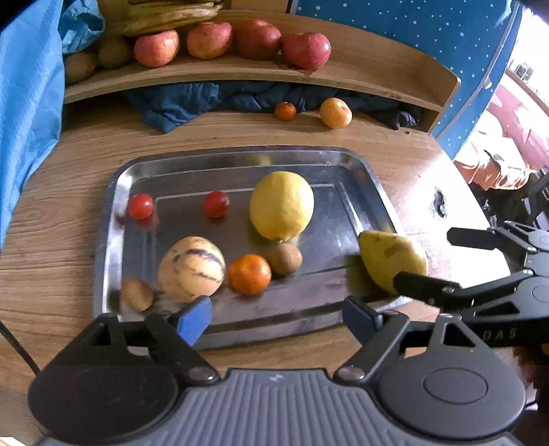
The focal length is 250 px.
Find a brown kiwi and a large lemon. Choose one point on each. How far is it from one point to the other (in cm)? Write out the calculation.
Brown kiwi: at (284, 259), depth ≈ 20.7 cm
Large lemon: at (281, 205), depth ≈ 20.1 cm
Difference across the image ≈ 4.4 cm
Depth difference = 20.7 − 20.1 = 0.6 cm
Distance = √(difference across the image² + depth difference²) = √(4.4² + 0.6²) = 4.4 cm
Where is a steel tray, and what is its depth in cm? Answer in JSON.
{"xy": [113, 192], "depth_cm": 21.9}
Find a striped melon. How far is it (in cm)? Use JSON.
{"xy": [191, 268], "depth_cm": 16.4}
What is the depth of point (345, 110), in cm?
32.1
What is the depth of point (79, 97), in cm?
23.5
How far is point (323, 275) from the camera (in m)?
0.229
